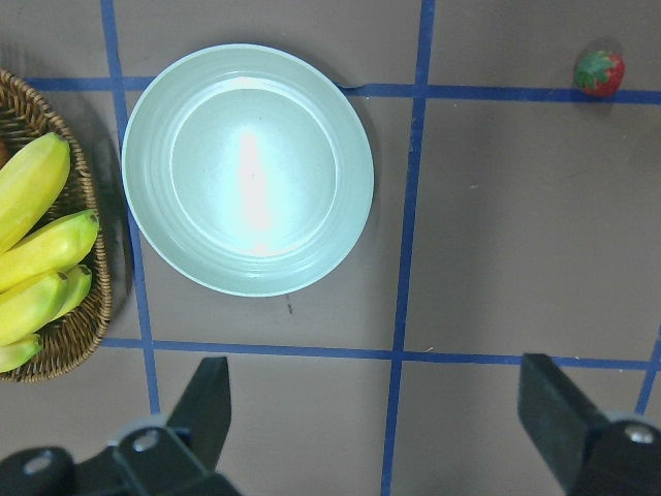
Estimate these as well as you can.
Input: how far do the fingers have to go forward to get to the strawberry at column 600, row 71
Use cm. No need to be exact.
Output: 21cm
Input: Relative to the gripper, where exactly is the pale mint-green plate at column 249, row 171: left/right, above/below, ahead/behind? Use cm. No need to be exact.
Output: Left 9cm, up 5cm and forward 25cm
Input: How do I reposition the tool tip sideways and up or down so it's aimed at the strawberry at column 600, row 71? Use cm. No need to be exact.
Output: Right 17cm and up 12cm
